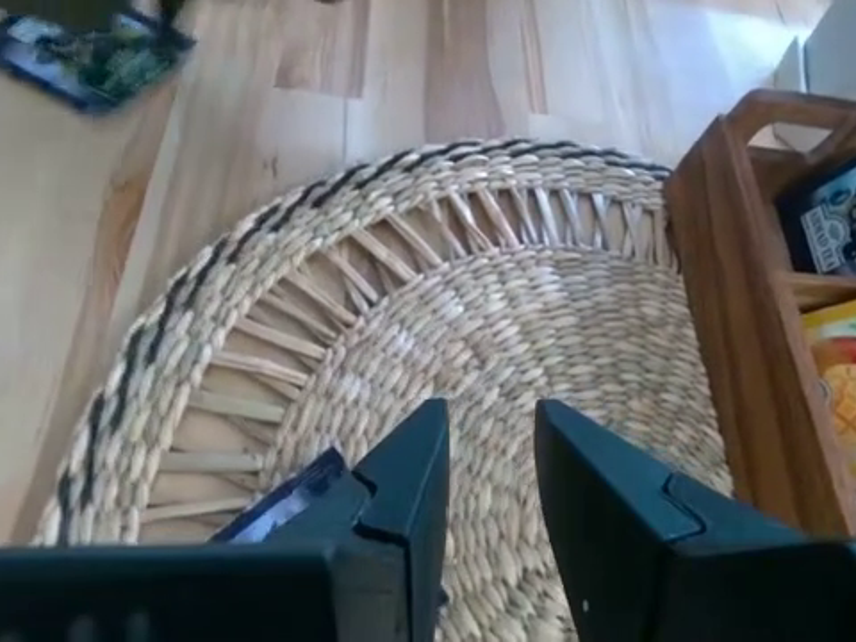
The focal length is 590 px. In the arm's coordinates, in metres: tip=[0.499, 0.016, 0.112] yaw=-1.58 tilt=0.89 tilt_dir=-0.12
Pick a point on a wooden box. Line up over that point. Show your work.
Wooden box: at (749, 339)
Spot straight below the gripper: (433, 533)
Gap right in the picture ≈ 0.118 m
Gap up in the picture ≈ 0.070 m
Picture right, in the arm's axes = (cos(yaw), sin(yaw)) = (cos(-1.58), sin(-1.58)) = (-0.009, -1.000)
Picture up, in the arm's axes = (-sin(yaw), cos(yaw)) = (1.000, -0.009)
Move = gap right × picture right + gap up × picture up = 0.118 × (-0.009, -1.000) + 0.070 × (1.000, -0.009) = (0.069, -0.119) m
Target = tip + move = (0.499, 0.016) + (0.069, -0.119) = (0.568, -0.103) m
Length of the move = √(0.069² + (-0.119)²) = 0.138 m
Lined up before moving (within 0.02 m)? 0.138 ≥ 0.02, so no
